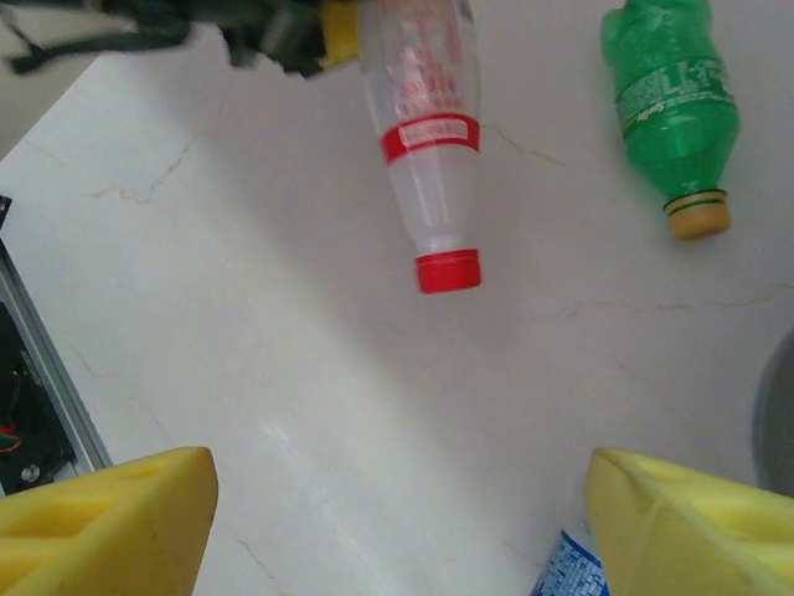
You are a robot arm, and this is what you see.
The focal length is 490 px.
**Question:** Relative to my gripper, is the green bottle at 676,106 on the left or the right?
**Answer:** right

**Question:** how much further does the gripper need to advance to be level with the blue label at 575,571
Measure in cm.
**Answer:** 8.3 centimetres

**Question:** vertical offset of the green bottle at 676,106 from the tool axis in the gripper's own frame in cm?
**Answer:** up 4.7 centimetres

